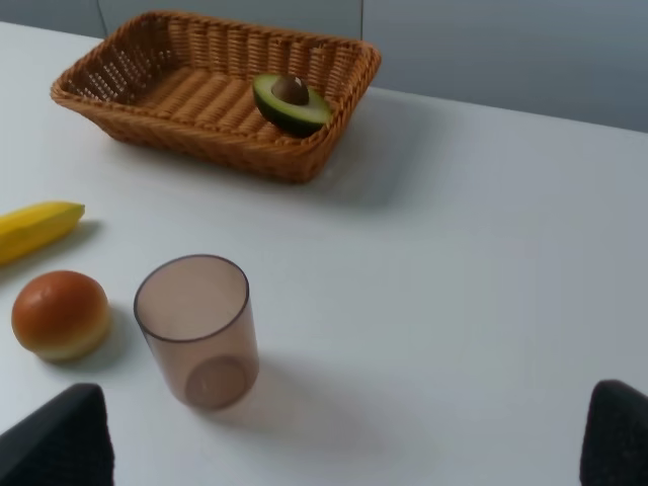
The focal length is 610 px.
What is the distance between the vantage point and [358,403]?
0.422m

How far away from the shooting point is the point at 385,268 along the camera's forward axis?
0.506m

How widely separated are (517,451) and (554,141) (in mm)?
342

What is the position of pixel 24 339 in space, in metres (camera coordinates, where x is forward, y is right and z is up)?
(0.423, -0.204, -0.063)

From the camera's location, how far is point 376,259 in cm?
51.3

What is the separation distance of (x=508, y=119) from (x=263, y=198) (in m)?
0.276

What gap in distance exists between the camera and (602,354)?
446mm

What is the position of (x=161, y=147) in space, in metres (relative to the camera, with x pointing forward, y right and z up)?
(0.607, -0.159, 0.099)

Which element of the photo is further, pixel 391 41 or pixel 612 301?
pixel 391 41

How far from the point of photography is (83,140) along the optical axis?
632 mm

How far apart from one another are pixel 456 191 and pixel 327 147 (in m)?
0.129

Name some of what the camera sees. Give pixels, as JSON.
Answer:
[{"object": "basket", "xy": [133, 106]}]

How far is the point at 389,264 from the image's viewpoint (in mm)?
508

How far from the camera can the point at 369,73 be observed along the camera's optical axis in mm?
589

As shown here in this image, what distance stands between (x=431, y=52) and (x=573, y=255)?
1.192 feet

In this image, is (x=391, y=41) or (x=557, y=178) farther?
(x=391, y=41)

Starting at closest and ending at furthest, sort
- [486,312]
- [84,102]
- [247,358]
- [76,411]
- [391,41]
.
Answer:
1. [76,411]
2. [247,358]
3. [486,312]
4. [84,102]
5. [391,41]

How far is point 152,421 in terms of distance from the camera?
0.416 m
